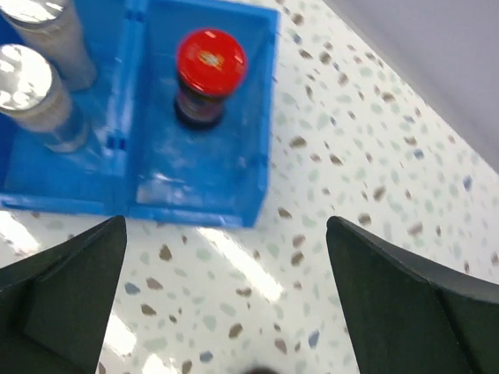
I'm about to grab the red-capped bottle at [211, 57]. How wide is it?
Just about 61 millimetres.

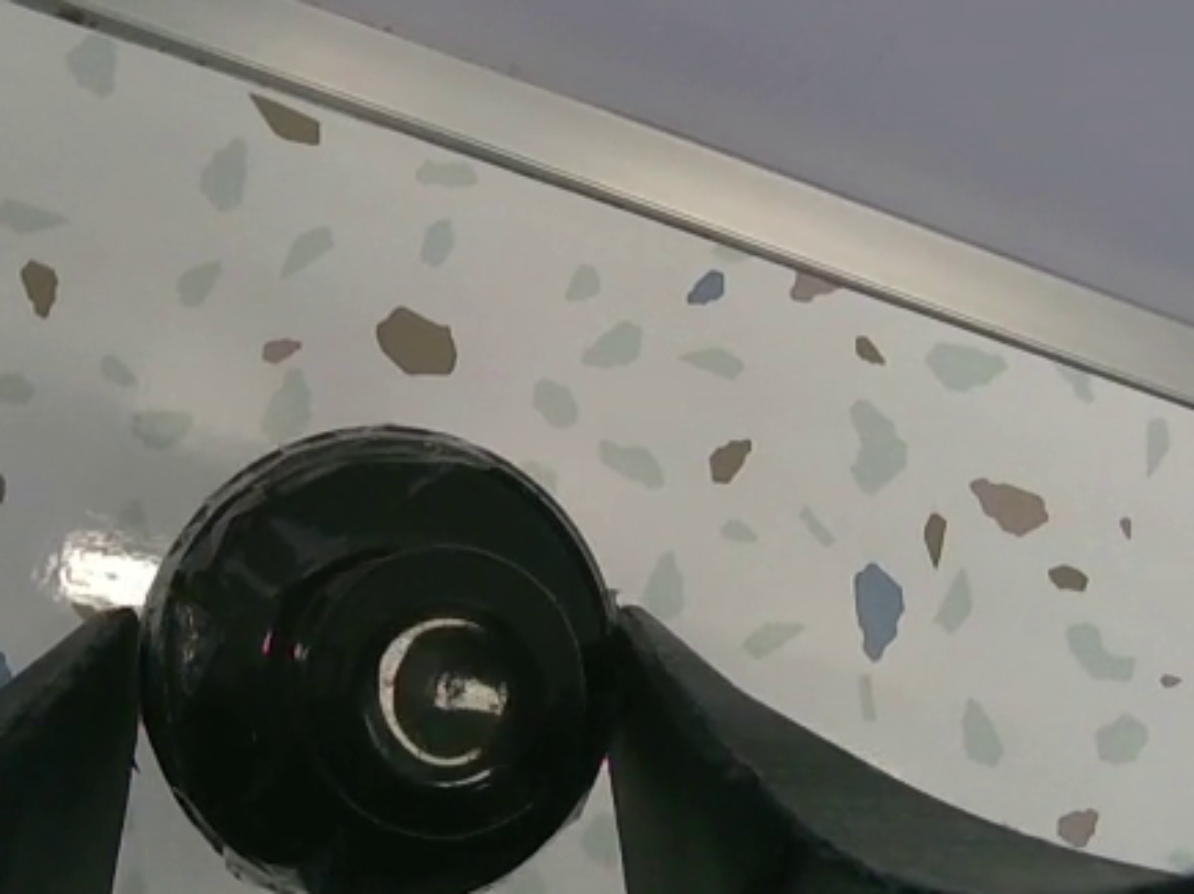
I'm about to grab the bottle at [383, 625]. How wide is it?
Just about 56 millimetres.

